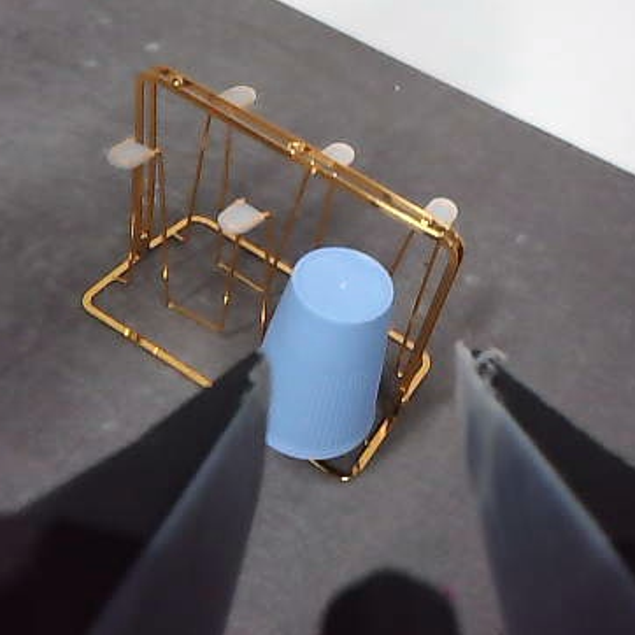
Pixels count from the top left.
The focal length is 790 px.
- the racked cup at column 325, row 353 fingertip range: 29 cm
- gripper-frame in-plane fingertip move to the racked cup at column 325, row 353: left by 3 cm / down by 14 cm
